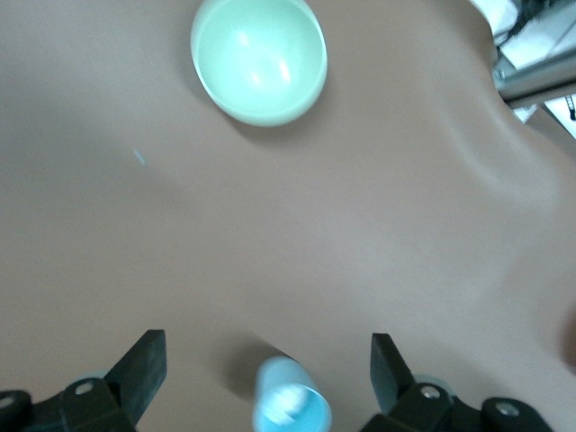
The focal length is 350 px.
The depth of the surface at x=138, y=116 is 39 centimeters.
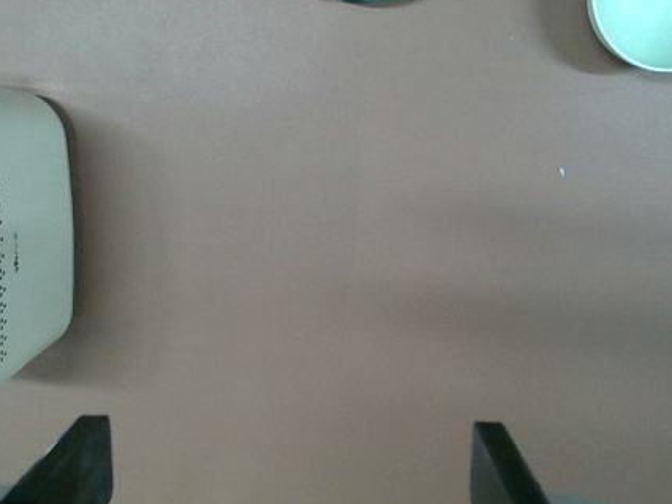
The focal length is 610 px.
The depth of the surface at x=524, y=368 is 62 centimeters.
